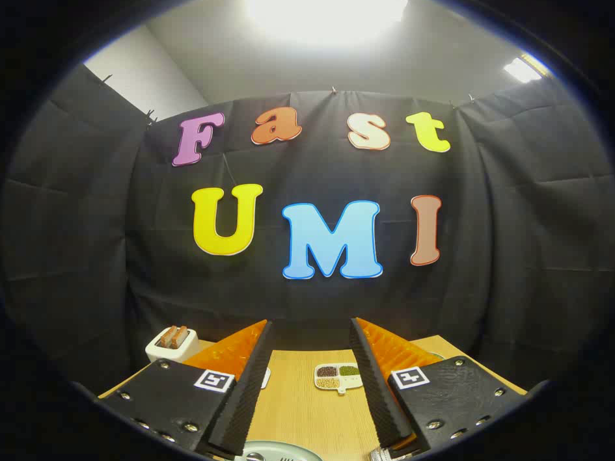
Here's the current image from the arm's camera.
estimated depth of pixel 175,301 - 64 centimeters
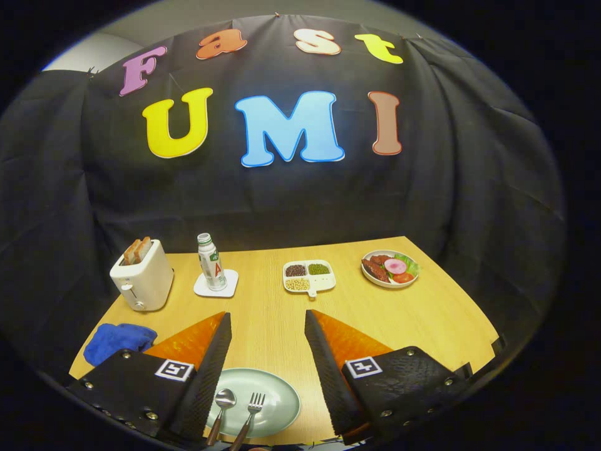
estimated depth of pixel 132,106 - 39 centimeters
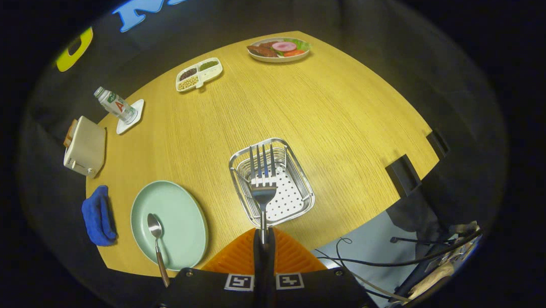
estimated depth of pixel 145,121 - 39 centimeters
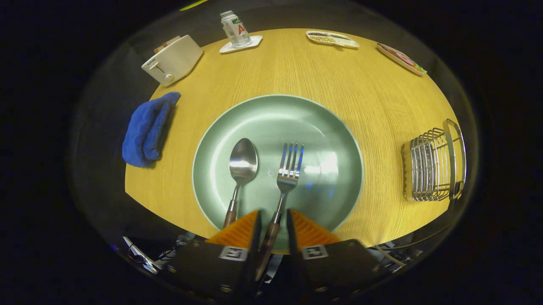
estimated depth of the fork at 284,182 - 15 centimeters
